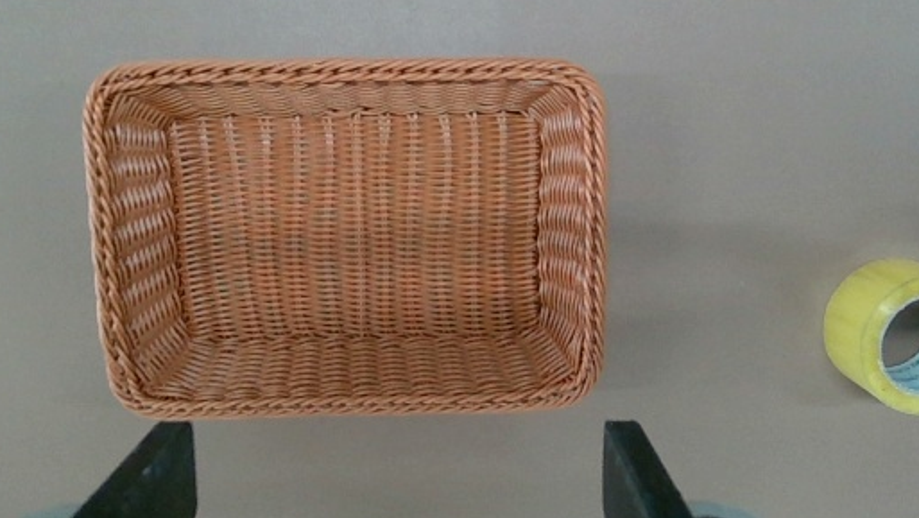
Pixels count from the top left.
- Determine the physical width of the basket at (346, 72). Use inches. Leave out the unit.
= 9.1
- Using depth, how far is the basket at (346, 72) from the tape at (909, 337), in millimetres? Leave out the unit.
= 497
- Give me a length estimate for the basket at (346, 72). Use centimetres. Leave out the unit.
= 32.5
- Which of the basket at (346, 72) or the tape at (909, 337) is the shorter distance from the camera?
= basket
